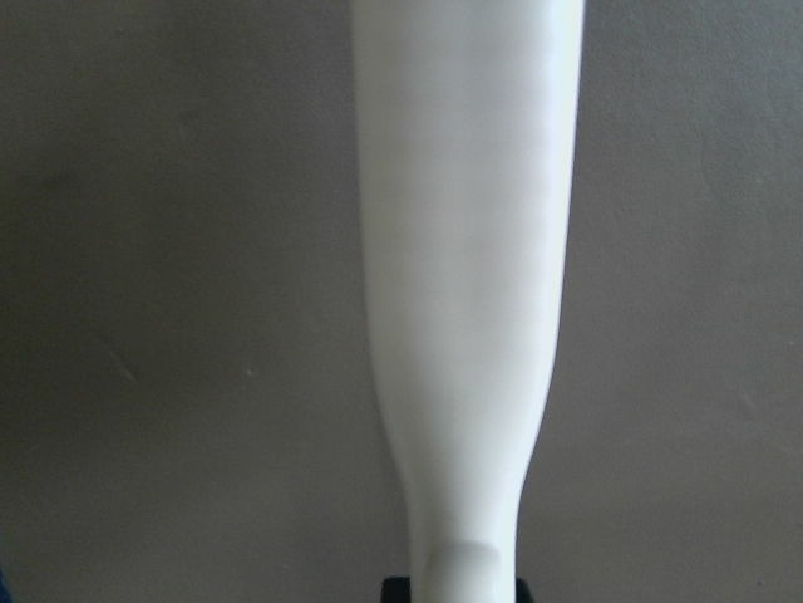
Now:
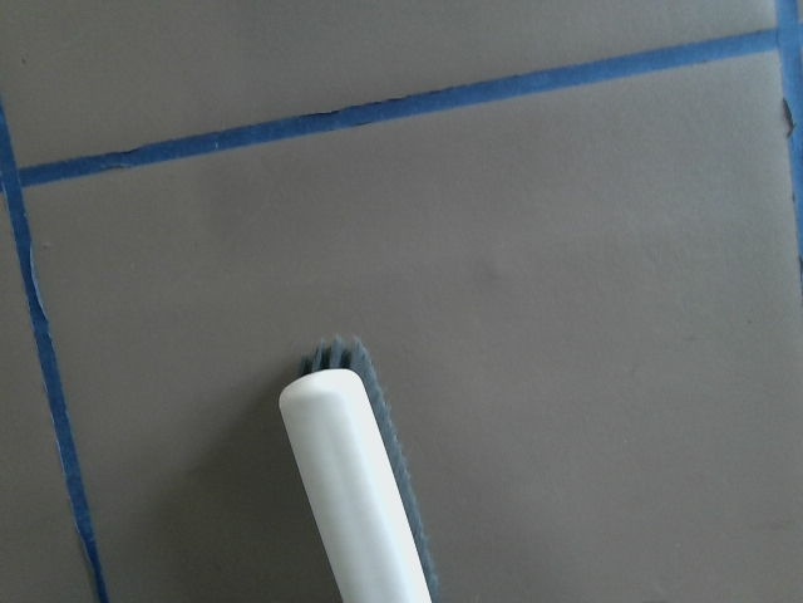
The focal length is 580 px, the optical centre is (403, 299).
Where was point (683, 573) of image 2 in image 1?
[785, 383]
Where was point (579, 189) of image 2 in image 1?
out of view
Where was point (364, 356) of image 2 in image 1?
out of view
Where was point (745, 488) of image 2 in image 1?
out of view
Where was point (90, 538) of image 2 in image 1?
out of view
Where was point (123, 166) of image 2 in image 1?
out of view
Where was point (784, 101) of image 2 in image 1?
out of view
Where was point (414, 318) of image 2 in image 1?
out of view
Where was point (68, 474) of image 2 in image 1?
out of view
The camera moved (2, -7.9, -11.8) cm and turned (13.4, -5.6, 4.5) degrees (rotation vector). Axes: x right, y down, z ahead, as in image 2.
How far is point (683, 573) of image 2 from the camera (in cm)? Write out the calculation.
Match in image 1: (785, 383)
Lens distortion: small
Corrected for the turn = (785, 383) rotated by (-13.4, 5.6, -4.5) degrees = (912, 504)
Parallax in x = 912 - 683 = 229 px
Pixels from centre = 912 - 403 = 509 px
Depth = (focal length * move right - pixels from centre * move ahead) / parallax = (580 * 2 - 509 * (-11.8)) / 229 = (1160 - (-6006.2)) / 229 = 7166.2 / 229 = 31.3 cm
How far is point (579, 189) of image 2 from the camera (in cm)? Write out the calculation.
Match in image 1: out of view, so can't triangulate
Estimated depth ~ 29.4 cm
